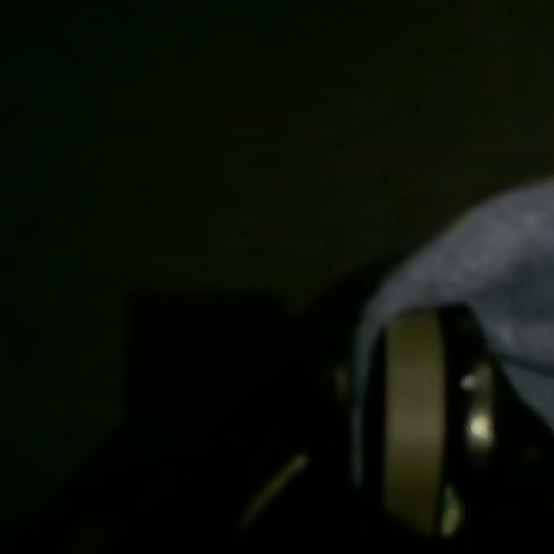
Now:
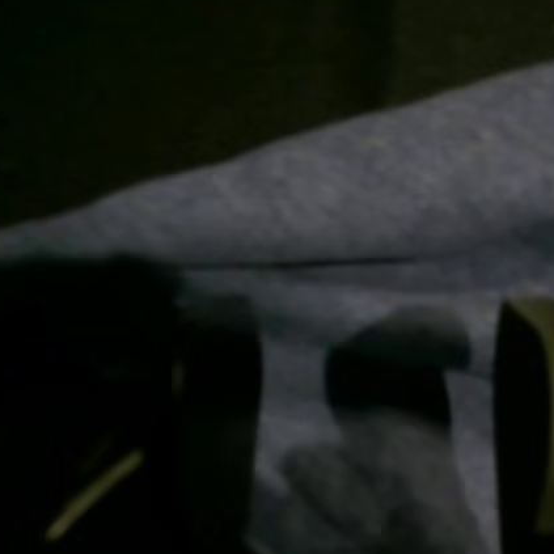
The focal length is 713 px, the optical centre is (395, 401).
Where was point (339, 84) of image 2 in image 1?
out of view
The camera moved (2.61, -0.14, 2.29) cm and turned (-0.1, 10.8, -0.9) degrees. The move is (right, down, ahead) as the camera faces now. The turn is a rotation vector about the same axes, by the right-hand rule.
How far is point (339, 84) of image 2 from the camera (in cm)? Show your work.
Match in image 1: out of view, so can't triangulate
Estimated depth ≈ 16.2 cm
